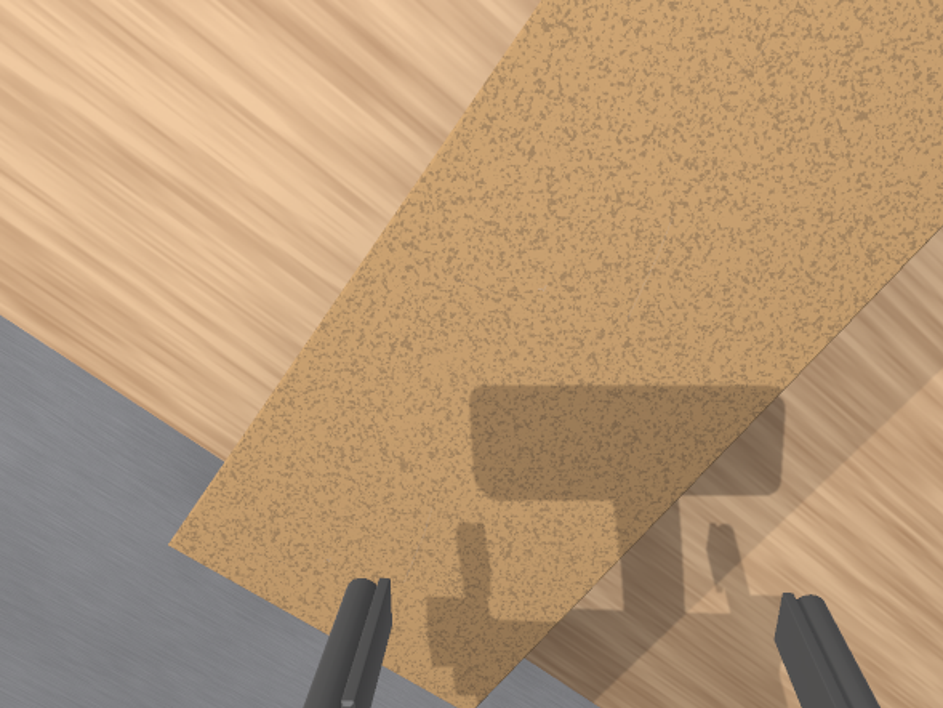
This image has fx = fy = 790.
For the hand to aim right at the box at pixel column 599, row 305, up or down according to its camera?
Answer:
Move up in the image.
Compare the spot at pixel column 309, row 417 and the spot at pixel column 878, row 550: which is nearer the fingertips?
Answer:
Pretty sure it's the spot at pixel column 309, row 417.
Verify: TCP axis passes within 1 inch of the spot at pixel column 521, row 354. (Y/N)
Answer:
Y
After a 8 inches push forward along its pointing axis, is the end effector still shy of the box? (Y/N)
Answer:
N
How much more forward travel do the fingers need to be level with the spot at pixel column 521, row 354? No need to be exact.
Answer:
Estimated 4 inches.
